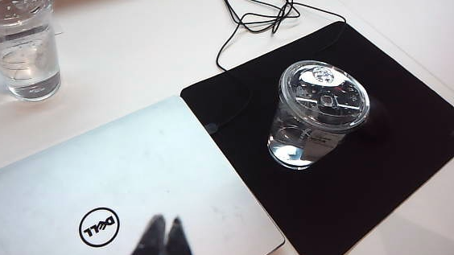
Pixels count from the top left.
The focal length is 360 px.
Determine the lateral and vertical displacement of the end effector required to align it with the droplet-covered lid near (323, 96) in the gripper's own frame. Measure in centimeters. right: 13.6 cm / down: 12.1 cm
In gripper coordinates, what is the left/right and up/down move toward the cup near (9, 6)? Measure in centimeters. left: 20.3 cm / down: 3.9 cm
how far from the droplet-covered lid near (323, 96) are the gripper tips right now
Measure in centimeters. ~32.8 cm
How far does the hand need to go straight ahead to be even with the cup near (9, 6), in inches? ~12.6 in
